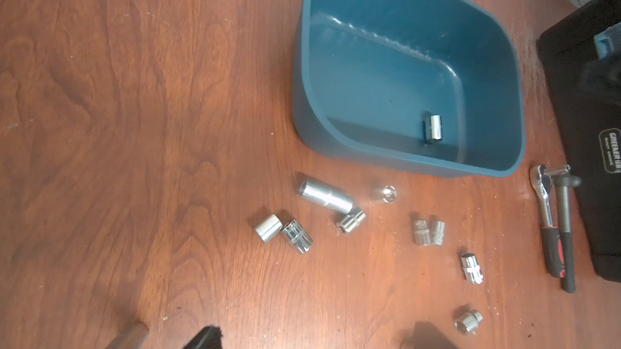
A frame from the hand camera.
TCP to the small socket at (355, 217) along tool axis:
13 centimeters
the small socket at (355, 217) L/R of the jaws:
right
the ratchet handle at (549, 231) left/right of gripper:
right
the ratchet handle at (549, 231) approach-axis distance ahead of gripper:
22 centimeters
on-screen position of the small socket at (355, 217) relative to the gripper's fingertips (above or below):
above
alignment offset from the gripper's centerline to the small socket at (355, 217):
3 centimeters right and 4 centimeters down
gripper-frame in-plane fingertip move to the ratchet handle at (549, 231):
32 centimeters right and 12 centimeters down
